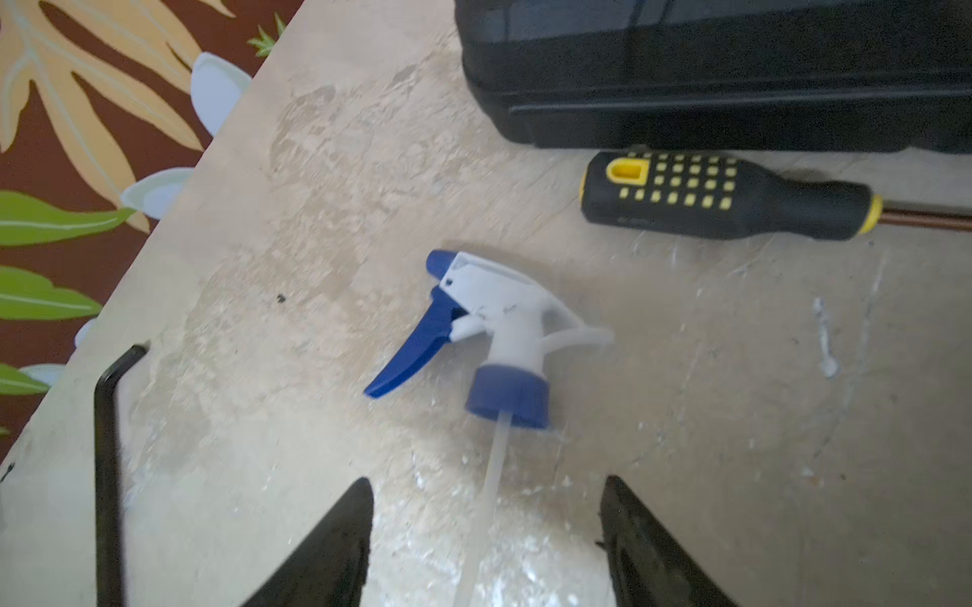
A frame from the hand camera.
Question: how far is the white-and-blue nozzle in front of gripper along the direction its pointing
[A] 6.3 centimetres
[B] 3.7 centimetres
[C] 10.7 centimetres
[D] 2.2 centimetres
Answer: A

Question: how should the end effector move to reach the screwdriver, relative to itself
[A] left 8.3 centimetres; down 6.7 centimetres; forward 6.0 centimetres
[B] right 8.3 centimetres; up 6.7 centimetres; forward 6.0 centimetres
[C] right 8.3 centimetres; down 6.7 centimetres; forward 6.0 centimetres
[D] left 8.3 centimetres; up 6.7 centimetres; forward 6.0 centimetres
Answer: B

Question: In the gripper's frame of reference, is the white-and-blue nozzle up or down from the jaws' axis, and how much?
[A] down 2.0 centimetres
[B] up 2.0 centimetres
Answer: B

Question: How should the TCP move, along its own three axes, to reach the black case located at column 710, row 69?
[A] left 7.1 centimetres; up 10.2 centimetres; forward 6.7 centimetres
[B] left 7.1 centimetres; down 10.2 centimetres; forward 6.7 centimetres
[C] right 7.1 centimetres; down 10.2 centimetres; forward 6.7 centimetres
[D] right 7.1 centimetres; up 10.2 centimetres; forward 6.7 centimetres
Answer: D

Question: From fingertips to the dip tube, what's the distance?
[A] 2.5 centimetres
[B] 4.8 centimetres
Answer: B

